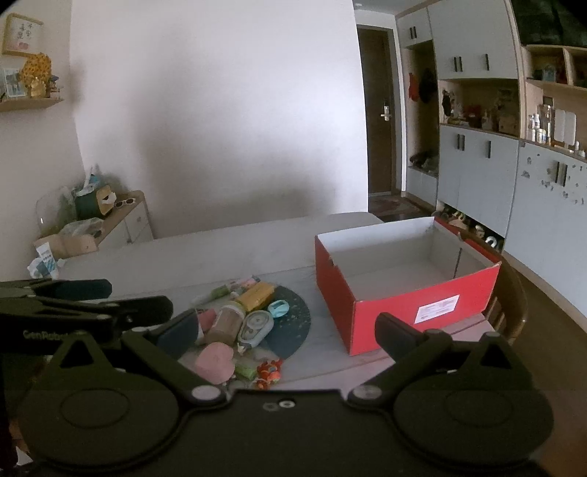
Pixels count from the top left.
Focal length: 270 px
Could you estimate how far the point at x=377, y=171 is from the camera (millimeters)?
3062 mm
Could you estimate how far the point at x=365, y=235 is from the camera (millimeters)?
513 mm
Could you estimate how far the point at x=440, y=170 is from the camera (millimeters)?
2300 mm
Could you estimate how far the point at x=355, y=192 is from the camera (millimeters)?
1529 mm
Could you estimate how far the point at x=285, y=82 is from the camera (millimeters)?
1185 mm
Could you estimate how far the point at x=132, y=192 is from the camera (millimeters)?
1286 mm
